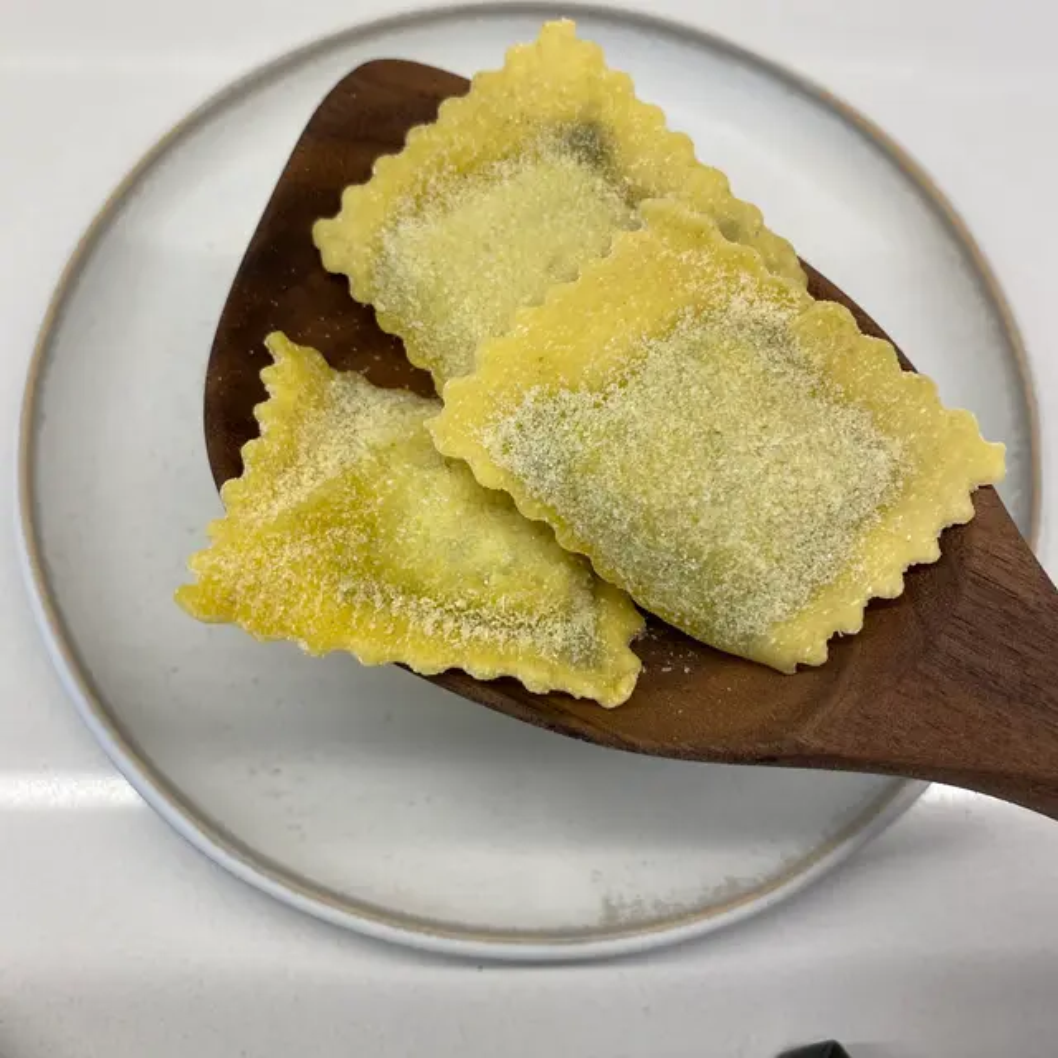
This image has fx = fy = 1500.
Query: Please report the distance between the lens and pixel <60, 862>. I need it in cm. Digits only.
Result: 21.8
Query: what depth is the pasta dough seen at <719, 443> at
I need it in cm. Digits only.
Result: 18.7
Query: Which has more distance from the camera: pixel <462, 514> or pixel <88, 151>?
Result: pixel <88, 151>
Query: So is pixel <397, 834> further from the camera than 30 centimeters, would you say?
Result: no
